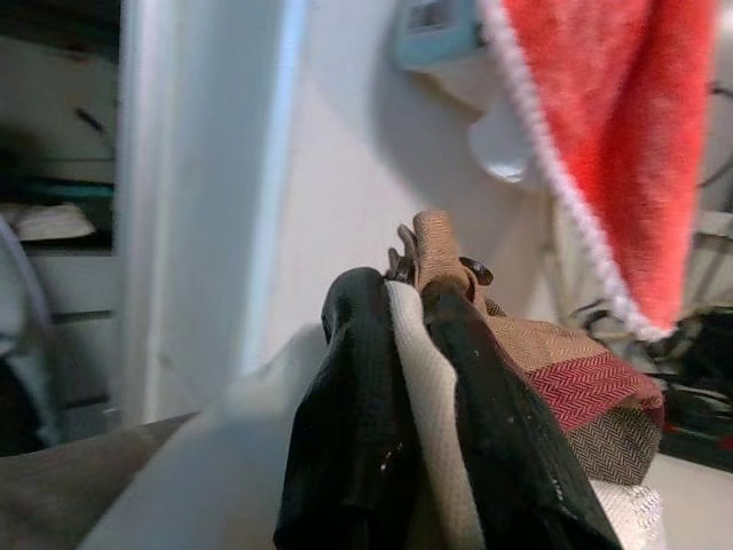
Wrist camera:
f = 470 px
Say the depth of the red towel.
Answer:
22.6 centimetres
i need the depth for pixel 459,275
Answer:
9.6 centimetres
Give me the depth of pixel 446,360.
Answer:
6.5 centimetres
